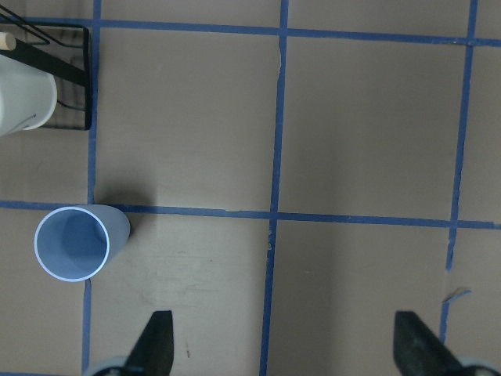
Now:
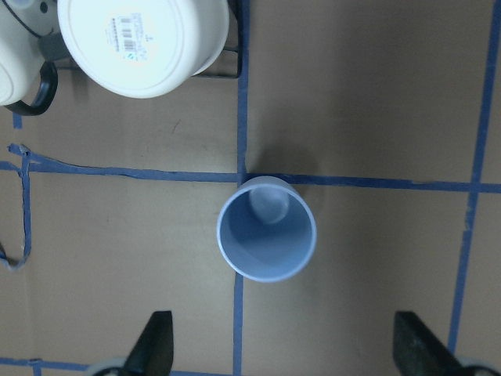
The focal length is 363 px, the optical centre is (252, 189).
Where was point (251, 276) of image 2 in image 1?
[64, 279]
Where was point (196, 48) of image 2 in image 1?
[1, 111]
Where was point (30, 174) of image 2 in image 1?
out of view
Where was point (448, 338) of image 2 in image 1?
[264, 342]
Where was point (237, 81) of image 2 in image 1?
[88, 132]
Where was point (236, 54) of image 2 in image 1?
[83, 112]
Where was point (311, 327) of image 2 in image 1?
hidden
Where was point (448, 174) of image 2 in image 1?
[252, 206]
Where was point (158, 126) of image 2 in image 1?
[24, 166]
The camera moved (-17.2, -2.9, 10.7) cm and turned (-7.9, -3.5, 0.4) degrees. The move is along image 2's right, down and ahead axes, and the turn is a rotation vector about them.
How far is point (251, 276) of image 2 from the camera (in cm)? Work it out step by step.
Same point in image 1: (64, 279)
Lens distortion: small
Without the rotation = (64, 279) rotated by (7.9, 3.5, -0.4) degrees = (96, 227)
Shift in x = 96 - 251 = -155 px
Pixels from centre = 96 - 252 = -156 px
Depth = (focal length · move right - pixels from centre · move ahead) / shift = (363 · (-17.2) - (-156) · 10.7) / (-155) = (-6243.6 - (-1669.2)) / (-155) = -4574.4 / (-155) = 29.5 cm
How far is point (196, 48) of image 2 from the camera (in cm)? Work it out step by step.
Same point in image 1: (1, 111)
Lens distortion: small
Without the rotation = (1, 111) rotated by (7.9, 3.5, -0.4) degrees = (23, 63)
Shift in x = 23 - 196 = -173 px
Pixels from centre = 23 - 252 = -229 px
Depth = (focal length · move right - pixels from centre · move ahead) / shift = (363 · (-17.2) - (-229) · 10.7) / (-173) = (-6243.6 - (-2450.3)) / (-173) = -3793.3 / (-173) = 21.9 cm
